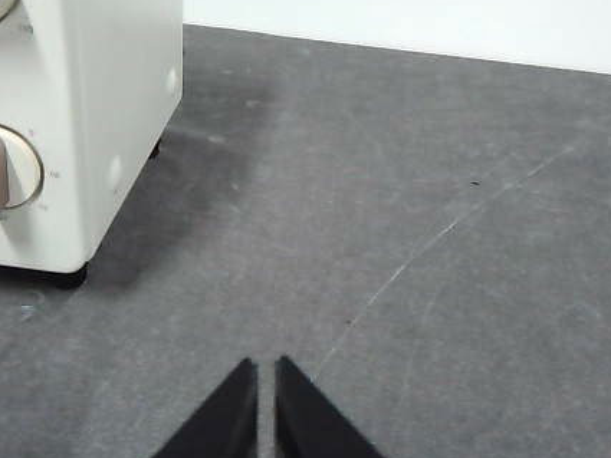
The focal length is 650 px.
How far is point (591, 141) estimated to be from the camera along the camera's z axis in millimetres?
545

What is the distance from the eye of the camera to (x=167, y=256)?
348 millimetres

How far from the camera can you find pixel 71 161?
250 millimetres

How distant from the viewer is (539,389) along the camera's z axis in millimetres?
301

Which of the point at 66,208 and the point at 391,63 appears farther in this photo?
the point at 391,63

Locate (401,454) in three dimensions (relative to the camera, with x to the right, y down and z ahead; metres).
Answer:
(0.038, 0.089, 0.261)

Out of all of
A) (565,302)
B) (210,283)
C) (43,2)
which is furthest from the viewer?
(565,302)

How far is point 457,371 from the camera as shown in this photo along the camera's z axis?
0.304 meters

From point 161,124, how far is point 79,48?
0.152 meters

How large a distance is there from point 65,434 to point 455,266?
0.225 meters

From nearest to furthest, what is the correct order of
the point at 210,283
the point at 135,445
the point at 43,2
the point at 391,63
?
the point at 43,2 < the point at 135,445 < the point at 210,283 < the point at 391,63

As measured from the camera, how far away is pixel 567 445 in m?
0.276

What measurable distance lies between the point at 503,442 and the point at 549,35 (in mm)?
521

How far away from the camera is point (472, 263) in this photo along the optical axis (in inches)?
14.90

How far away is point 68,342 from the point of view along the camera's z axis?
0.286 meters

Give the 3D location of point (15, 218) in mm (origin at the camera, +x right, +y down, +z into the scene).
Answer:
(-122, -4, 267)

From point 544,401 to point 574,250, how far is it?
0.137 m

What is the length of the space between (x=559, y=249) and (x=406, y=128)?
171 millimetres

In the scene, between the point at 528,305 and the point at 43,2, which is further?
the point at 528,305

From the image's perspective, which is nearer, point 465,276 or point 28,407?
point 28,407

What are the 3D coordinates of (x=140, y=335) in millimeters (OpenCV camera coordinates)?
(-76, 49, 296)

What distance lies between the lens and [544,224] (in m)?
0.425

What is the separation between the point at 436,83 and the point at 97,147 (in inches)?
16.57
